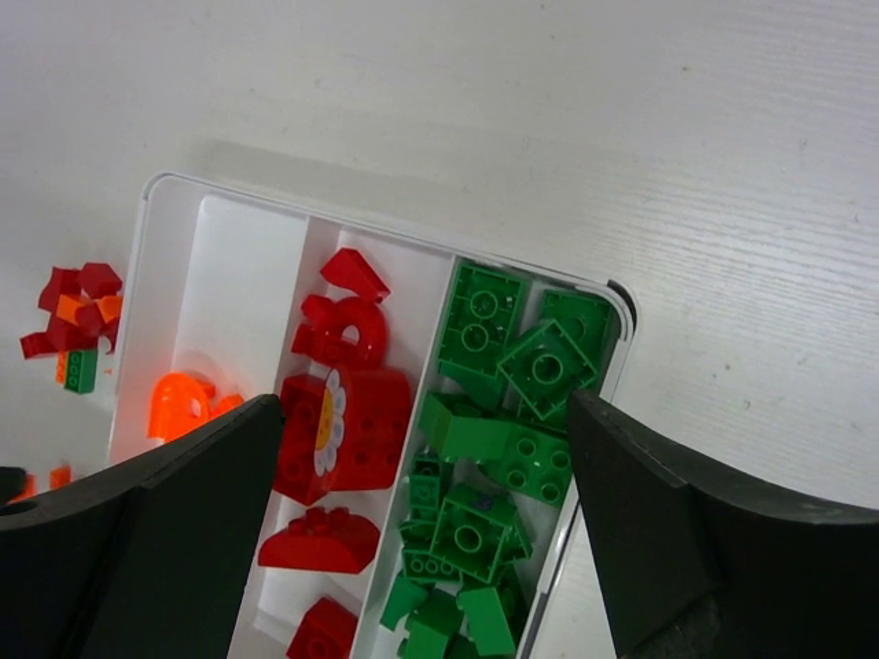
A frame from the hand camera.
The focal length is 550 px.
(1) In a mirror-image copy of this photo, is the orange brick at (x=105, y=302) to the left or right of the small green lego at (x=407, y=596)?
Solution: Right
(2) Hooking the green brick at (x=80, y=360) and towing it leftward across the picture would take it which way, toward the centre or away from the centre?
Solution: Away from the centre
(3) After turning the image a quarter turn counterclockwise, would the small green lego at (x=407, y=596) sit below or above the green brick at (x=80, y=360)?
Solution: Above
(4) With pixel columns counted from the left edge, is the orange brick at (x=105, y=302)'s column minus the centre column positive or negative?
Solution: Negative
(5) If this photo were turned upside down, which would then appear higher in it: the small green lego at (x=407, y=596) or the green brick at (x=80, y=360)?
Solution: The small green lego
(6) Scanning this photo from top to bottom, which of the green brick at (x=80, y=360) or the small green lego at (x=407, y=596) do you reach last?
Solution: The small green lego
